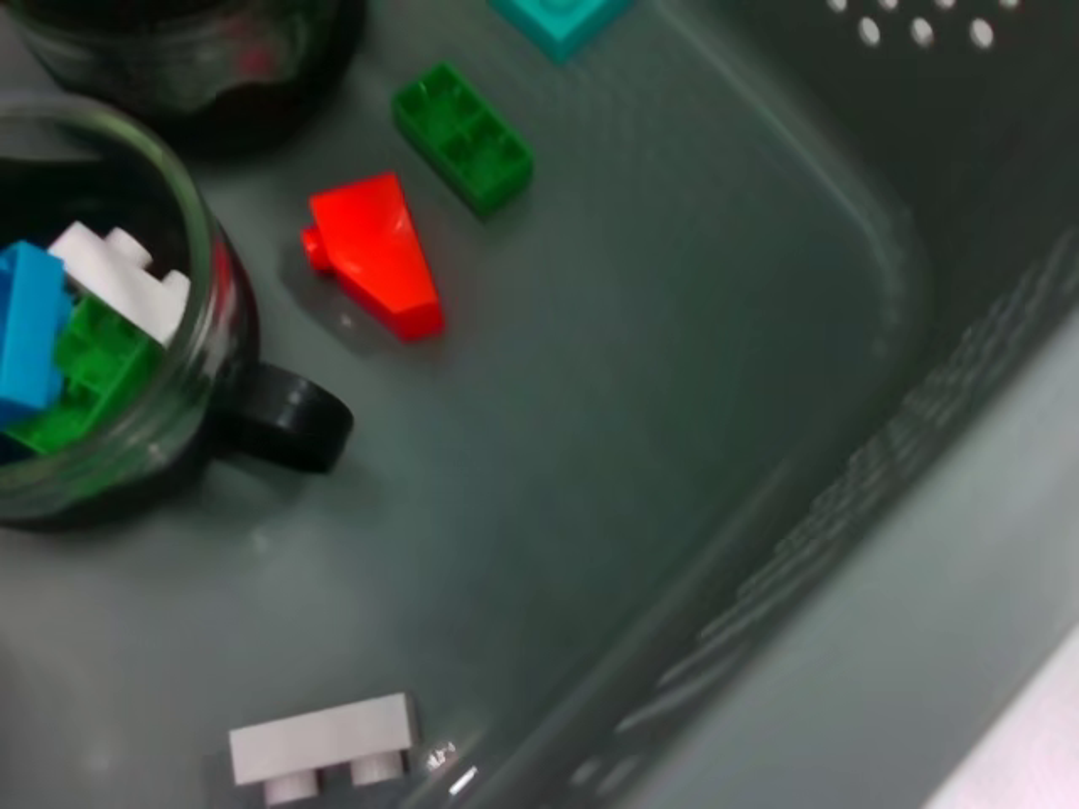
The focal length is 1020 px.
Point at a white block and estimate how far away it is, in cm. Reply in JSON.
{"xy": [152, 304], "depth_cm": 20.2}
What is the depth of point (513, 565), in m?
0.207
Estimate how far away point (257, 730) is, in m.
0.186
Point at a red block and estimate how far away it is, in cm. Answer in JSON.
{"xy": [361, 240], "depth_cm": 21.5}
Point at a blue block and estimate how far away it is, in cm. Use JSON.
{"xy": [36, 304], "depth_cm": 19.7}
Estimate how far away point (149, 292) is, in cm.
20.3
